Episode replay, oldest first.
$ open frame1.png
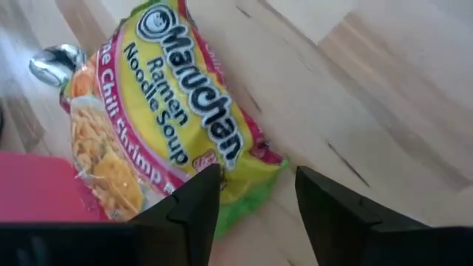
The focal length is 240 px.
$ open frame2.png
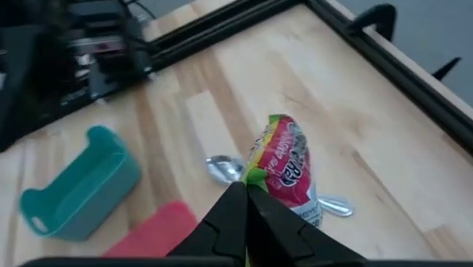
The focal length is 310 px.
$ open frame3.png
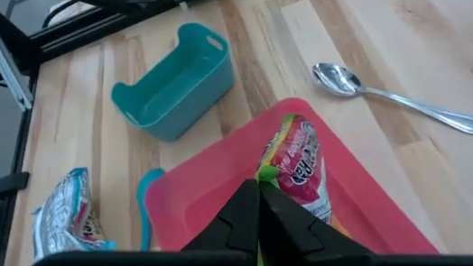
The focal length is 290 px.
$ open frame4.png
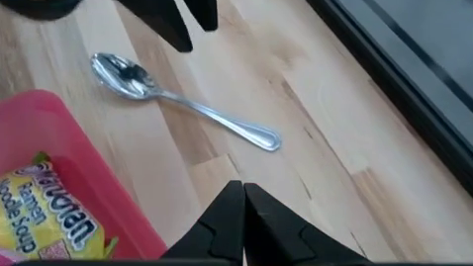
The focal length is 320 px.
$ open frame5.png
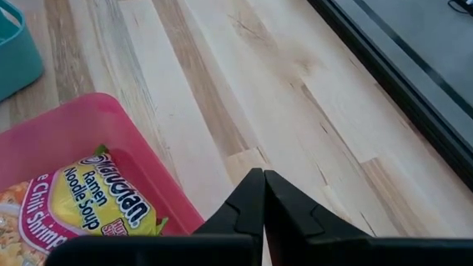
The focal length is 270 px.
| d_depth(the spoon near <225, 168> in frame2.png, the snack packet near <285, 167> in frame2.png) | 26.6 centimeters |
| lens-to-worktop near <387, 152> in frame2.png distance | 37.0 centimeters |
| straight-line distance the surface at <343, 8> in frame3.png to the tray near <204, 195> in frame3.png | 32.3 centimeters |
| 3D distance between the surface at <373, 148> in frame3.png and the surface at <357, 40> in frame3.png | 15.6 centimeters |
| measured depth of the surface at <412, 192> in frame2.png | 33.7 centimeters |
